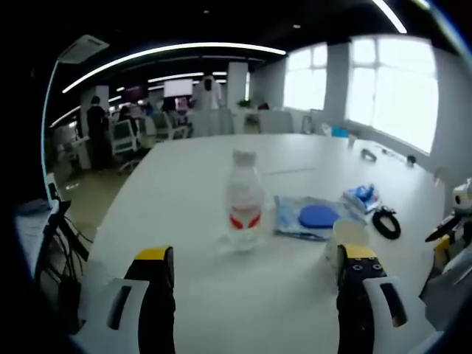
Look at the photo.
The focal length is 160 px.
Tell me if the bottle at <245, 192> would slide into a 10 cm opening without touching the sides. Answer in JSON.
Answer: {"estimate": true}
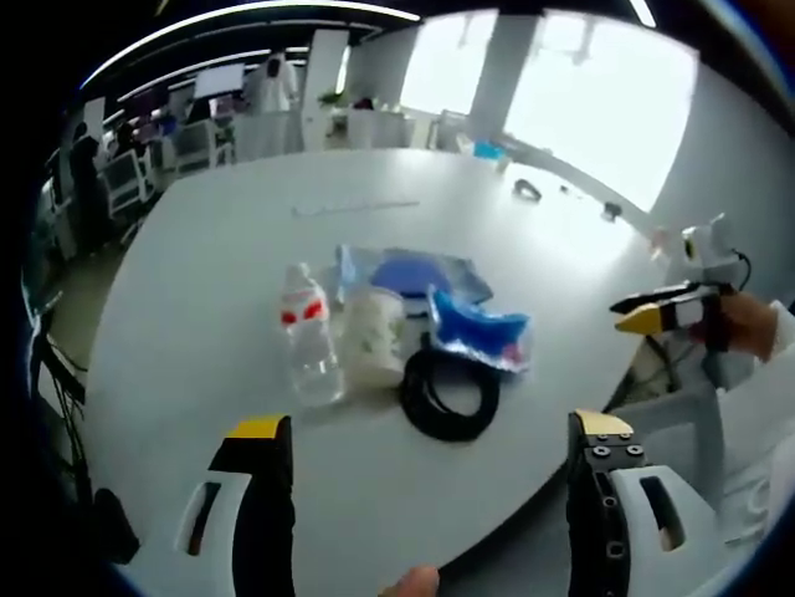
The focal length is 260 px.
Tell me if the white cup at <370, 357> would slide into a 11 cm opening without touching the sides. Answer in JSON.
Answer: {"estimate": true}
